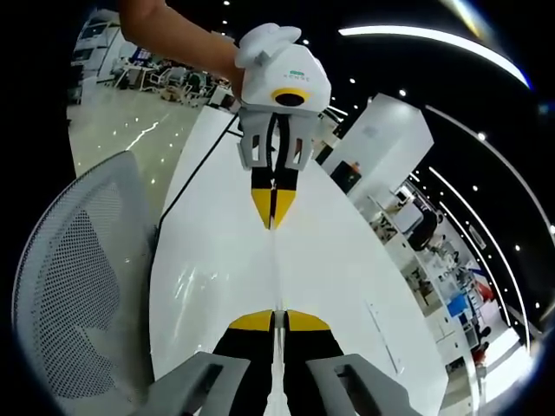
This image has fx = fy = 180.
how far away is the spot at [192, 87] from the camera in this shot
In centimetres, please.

317.8

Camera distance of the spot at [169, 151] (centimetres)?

187.1

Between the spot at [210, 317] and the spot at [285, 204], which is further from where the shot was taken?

spot at [210, 317]

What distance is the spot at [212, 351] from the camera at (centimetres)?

20.5

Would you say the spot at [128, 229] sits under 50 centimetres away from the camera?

yes

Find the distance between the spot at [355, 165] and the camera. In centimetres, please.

259.3

